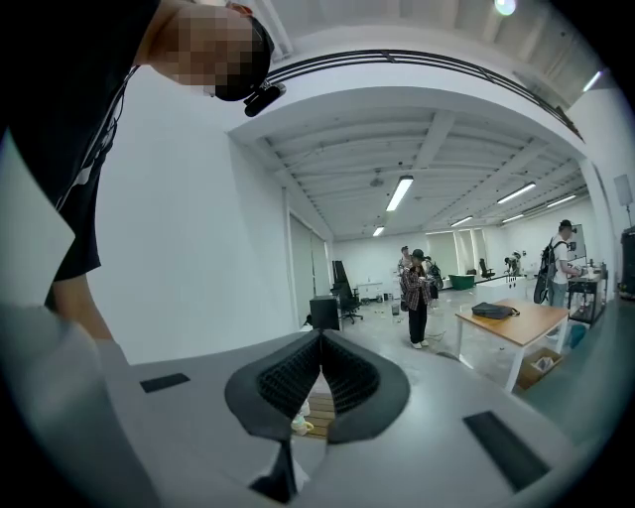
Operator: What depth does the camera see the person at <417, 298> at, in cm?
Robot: Somewhere near 208.2 cm.
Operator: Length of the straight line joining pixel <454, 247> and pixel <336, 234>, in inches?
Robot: Around 173.9 in.
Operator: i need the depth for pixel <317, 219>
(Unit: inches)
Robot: Approximately 147.5 in.
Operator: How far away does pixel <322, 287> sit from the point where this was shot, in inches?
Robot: 173.8 in from the camera.
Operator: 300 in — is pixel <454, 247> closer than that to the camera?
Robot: yep
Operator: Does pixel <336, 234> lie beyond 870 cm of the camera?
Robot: nope
